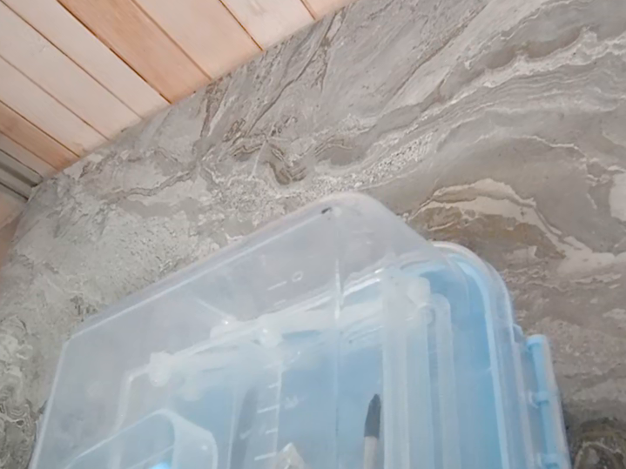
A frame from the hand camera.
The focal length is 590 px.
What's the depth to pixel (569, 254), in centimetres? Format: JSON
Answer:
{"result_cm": 23.7}
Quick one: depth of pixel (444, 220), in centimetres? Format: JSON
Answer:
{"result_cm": 29.2}
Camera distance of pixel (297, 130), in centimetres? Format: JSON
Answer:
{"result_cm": 42.1}
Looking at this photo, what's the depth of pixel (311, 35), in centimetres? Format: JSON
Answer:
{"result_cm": 46.9}
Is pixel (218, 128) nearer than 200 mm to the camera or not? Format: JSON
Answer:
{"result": false}
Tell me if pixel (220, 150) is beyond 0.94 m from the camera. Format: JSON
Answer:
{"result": false}
